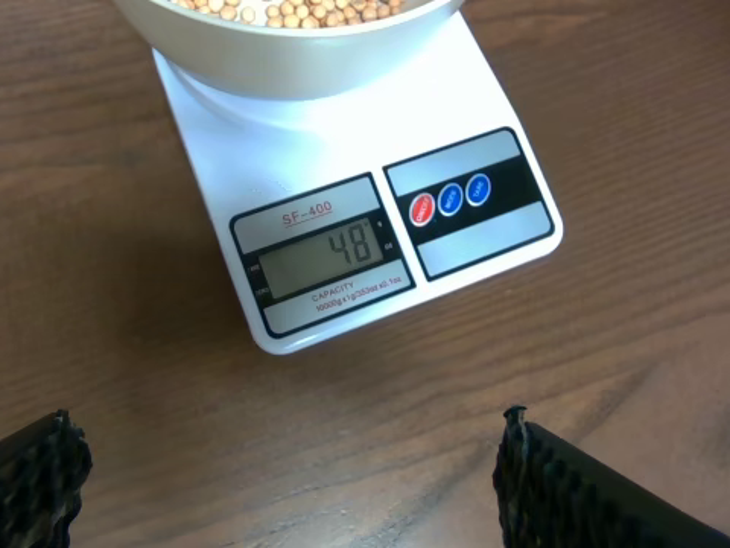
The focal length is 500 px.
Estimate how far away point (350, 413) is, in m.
0.216
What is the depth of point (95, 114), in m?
0.244
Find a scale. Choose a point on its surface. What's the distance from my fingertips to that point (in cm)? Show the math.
Where the fingertips would meet: at (291, 450), depth ≈ 9.5 cm
Scale: at (374, 189), depth ≈ 22.1 cm
Forward = object depth - fingertip depth = 22.1 - 9.5 = 12.6 cm
Right of the fingertips ≈ 3.6 cm
Down from the fingertips ≈ -7.2 cm
Distance = √(forward² + right² + down²) = √(12.6² + 3.6² + (-7.2)²) = 15.0 cm
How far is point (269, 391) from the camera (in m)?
0.216
